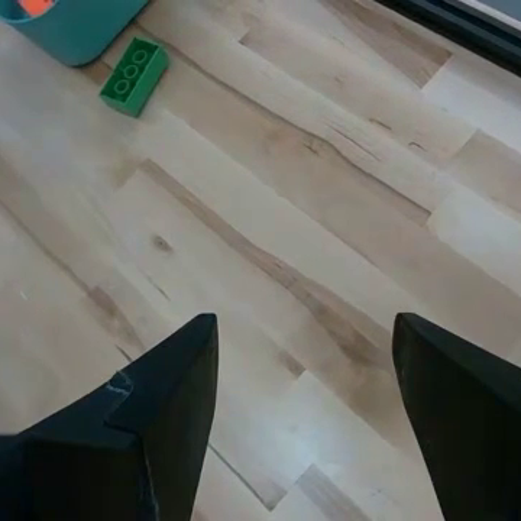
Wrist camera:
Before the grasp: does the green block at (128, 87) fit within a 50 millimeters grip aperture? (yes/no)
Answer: yes
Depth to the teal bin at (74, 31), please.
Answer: approximately 409 millimeters
